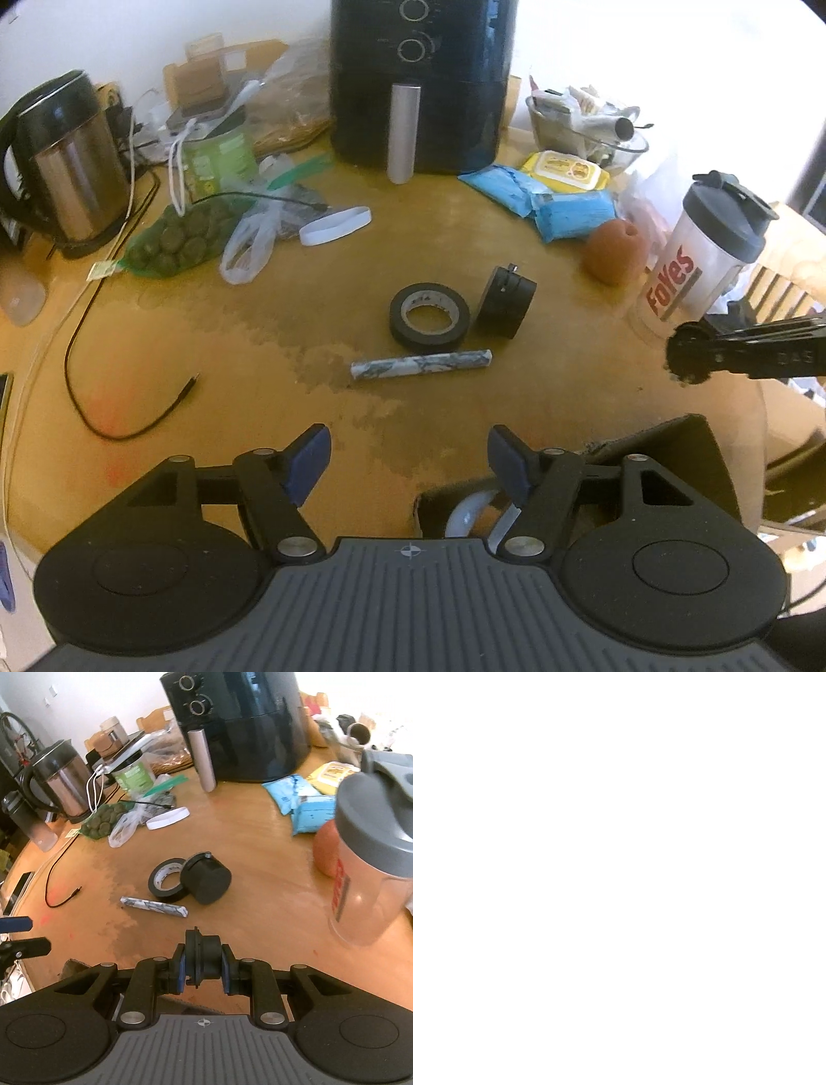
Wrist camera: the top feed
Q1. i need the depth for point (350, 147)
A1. About 50.0 centimeters

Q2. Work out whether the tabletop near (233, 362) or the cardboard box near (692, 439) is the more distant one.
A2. The tabletop

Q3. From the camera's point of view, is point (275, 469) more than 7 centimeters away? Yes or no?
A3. Yes

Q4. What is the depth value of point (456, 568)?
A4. About 5.6 centimeters

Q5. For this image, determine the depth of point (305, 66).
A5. About 51.0 centimeters

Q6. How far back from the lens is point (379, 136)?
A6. About 46.4 centimeters

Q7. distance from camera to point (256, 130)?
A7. About 53.8 centimeters

